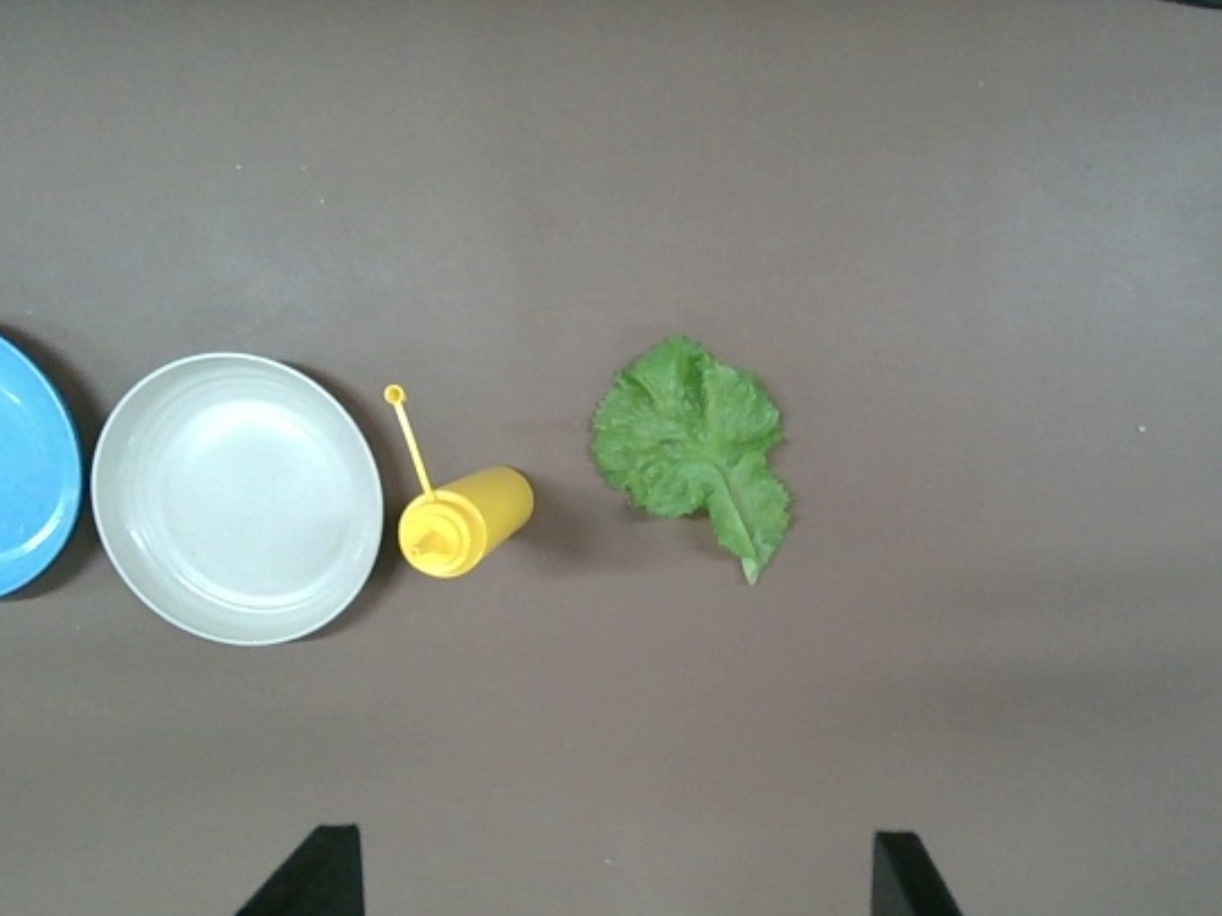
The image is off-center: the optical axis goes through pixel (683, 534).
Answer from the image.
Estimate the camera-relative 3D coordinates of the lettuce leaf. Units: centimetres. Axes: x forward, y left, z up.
(57.5, -0.1, 7.0)
